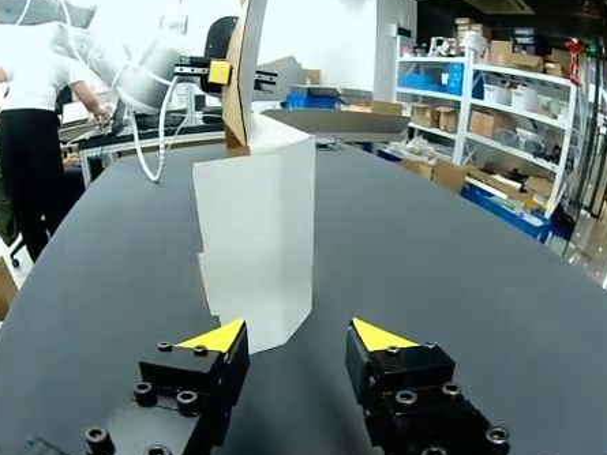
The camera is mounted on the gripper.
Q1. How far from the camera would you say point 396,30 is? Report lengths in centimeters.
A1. Approximately 291.6 centimeters

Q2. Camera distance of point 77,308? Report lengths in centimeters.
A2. Approximately 19.2 centimeters

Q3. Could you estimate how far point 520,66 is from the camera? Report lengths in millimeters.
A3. Approximately 1597 millimeters

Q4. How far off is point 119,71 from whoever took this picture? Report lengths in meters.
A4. Approximately 0.440 meters

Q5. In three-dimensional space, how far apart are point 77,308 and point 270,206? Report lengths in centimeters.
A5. Approximately 21.2 centimeters

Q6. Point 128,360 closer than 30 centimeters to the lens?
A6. Yes

